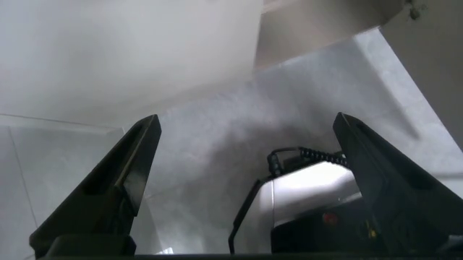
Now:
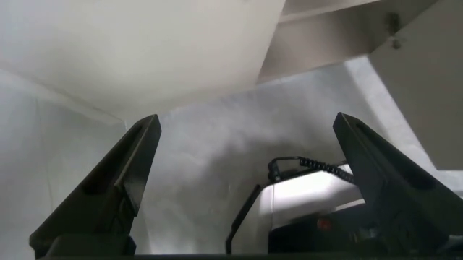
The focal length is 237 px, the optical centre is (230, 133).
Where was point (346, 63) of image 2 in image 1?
[355, 37]
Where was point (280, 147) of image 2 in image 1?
[284, 137]
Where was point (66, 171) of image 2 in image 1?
[54, 195]
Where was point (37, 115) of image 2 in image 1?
[9, 145]
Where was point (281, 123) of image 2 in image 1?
[284, 111]
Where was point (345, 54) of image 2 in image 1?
[353, 30]
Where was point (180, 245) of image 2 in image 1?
[188, 242]
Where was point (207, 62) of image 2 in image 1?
[187, 66]
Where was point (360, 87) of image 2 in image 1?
[372, 62]
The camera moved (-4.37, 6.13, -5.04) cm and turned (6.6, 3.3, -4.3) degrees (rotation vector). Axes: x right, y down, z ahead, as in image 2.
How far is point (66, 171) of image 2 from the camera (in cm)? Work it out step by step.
Match in image 1: (54, 195)
Lens distortion: small
Corrected for the turn = (54, 195) rotated by (-6.6, -3.3, 4.3) degrees = (19, 214)
Disparity in x = 19 − 66 = -47 px
Pixels from centre = 19 − 230 = -211 px
Depth = (focal length × move right − pixels from centre × move ahead) / disparity = (237 × (-4.37) − (-211) × (-5.04)) / (-47) = (-1035.69 − 1063.44) / (-47) = -2099.13 / (-47) = 44.7 cm
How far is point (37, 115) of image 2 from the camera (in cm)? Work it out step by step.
Match in image 1: (9, 145)
Lens distortion: small
Corrected for the turn = (9, 145) rotated by (-6.6, -3.3, 4.3) degrees = (-22, 156)
Disparity in x = -22 − 37 = -59 px
Pixels from centre = -22 − 230 = -252 px
Depth = (focal length × move right − pixels from centre × move ahead) / disparity = (237 × (-4.37) − (-252) × (-5.04)) / (-59) = (-1035.69 − 1270.08) / (-59) = -2305.77 / (-59) = 39.1 cm
